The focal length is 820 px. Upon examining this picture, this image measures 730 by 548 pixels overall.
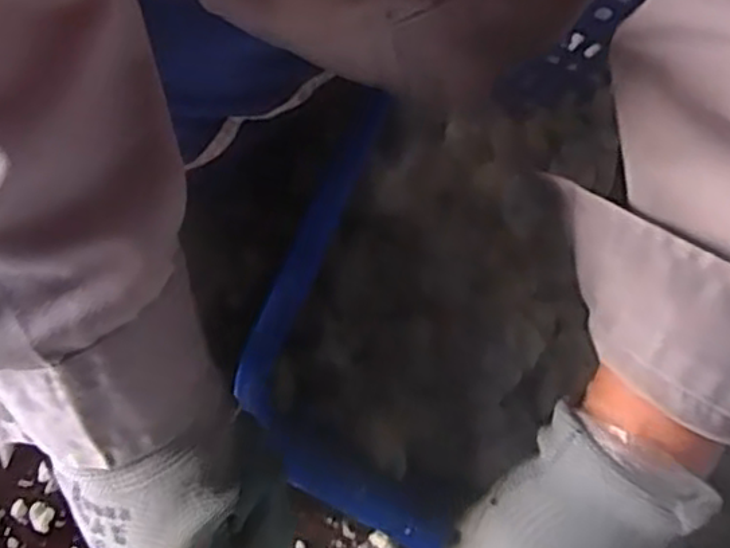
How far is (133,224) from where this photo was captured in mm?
267

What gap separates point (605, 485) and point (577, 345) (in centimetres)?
32.1

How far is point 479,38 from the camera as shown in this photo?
345 millimetres

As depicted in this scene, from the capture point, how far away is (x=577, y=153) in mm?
649

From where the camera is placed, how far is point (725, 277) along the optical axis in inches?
12.42

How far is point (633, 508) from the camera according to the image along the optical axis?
32.2 centimetres

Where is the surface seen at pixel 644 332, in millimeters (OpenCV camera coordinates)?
(96, 19, 326)

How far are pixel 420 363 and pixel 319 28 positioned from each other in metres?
0.375

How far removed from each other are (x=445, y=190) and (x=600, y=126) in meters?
0.118

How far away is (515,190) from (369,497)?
253 mm

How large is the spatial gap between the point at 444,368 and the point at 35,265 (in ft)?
1.385

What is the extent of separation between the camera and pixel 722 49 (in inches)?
12.87

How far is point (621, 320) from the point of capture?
1.092ft

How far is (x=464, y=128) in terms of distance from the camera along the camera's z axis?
67.5cm

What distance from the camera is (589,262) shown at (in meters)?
0.342

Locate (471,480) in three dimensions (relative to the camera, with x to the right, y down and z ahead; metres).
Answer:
(0.067, 0.140, 0.619)

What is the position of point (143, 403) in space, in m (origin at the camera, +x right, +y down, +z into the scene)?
(-0.077, 0.044, 0.281)
